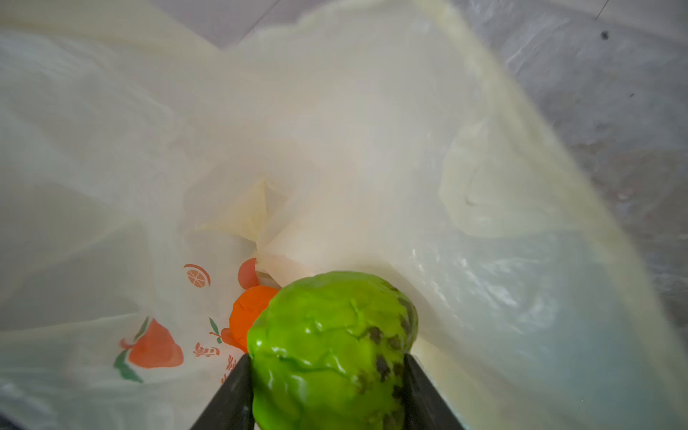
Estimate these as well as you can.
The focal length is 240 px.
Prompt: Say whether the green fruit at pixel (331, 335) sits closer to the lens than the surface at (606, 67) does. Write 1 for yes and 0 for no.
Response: 1

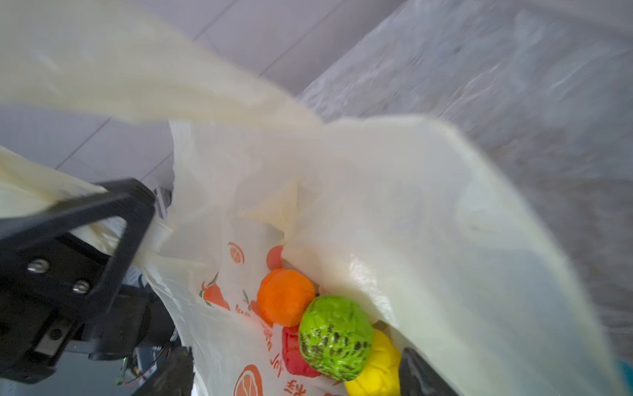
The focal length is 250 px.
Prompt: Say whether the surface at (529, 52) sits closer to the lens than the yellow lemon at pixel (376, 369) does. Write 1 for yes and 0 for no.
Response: 0

